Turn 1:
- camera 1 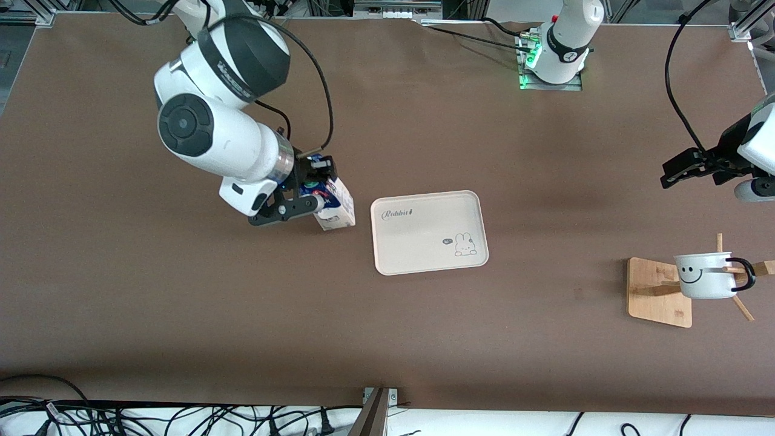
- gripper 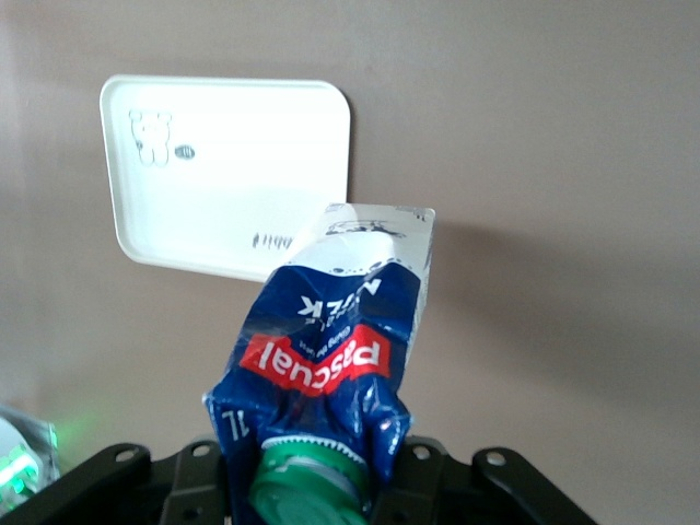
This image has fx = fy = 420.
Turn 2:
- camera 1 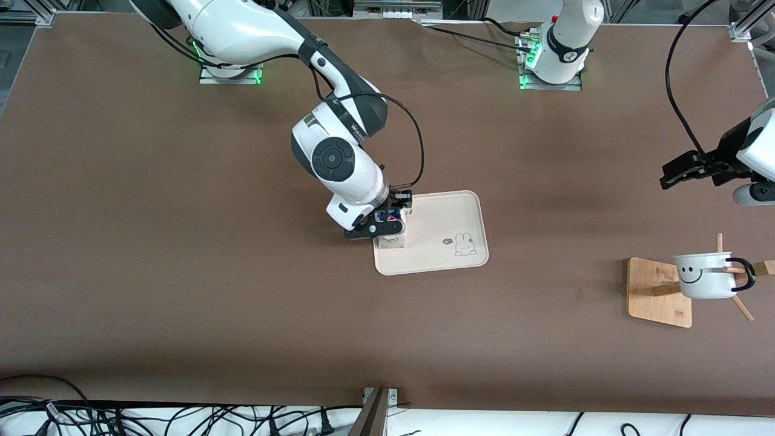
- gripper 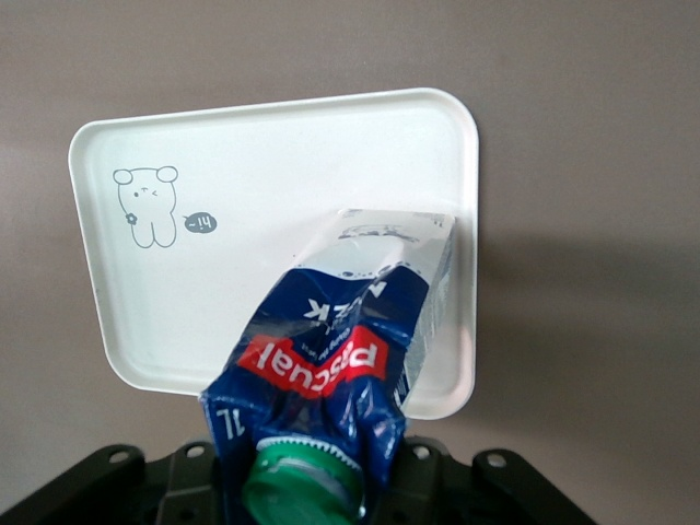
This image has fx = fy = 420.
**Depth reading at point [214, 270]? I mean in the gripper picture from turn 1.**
Depth: 52.6 centimetres.

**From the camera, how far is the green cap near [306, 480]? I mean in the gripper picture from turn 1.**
Maybe 10.1 centimetres.

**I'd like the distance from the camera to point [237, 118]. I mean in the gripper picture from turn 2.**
It's 29.4 centimetres away.

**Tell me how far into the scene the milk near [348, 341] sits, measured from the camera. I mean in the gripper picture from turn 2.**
It's 12.9 centimetres away.

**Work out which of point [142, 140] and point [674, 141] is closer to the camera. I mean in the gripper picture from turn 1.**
The closer one is point [674, 141].

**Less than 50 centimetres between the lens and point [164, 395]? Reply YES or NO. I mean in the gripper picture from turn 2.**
YES.

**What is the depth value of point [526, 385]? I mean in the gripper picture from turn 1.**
Roughly 45.7 centimetres from the viewpoint.

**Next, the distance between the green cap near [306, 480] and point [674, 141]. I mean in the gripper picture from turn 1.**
Close to 41.3 centimetres.

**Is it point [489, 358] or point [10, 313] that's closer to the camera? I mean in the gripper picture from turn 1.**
Point [489, 358], I think.

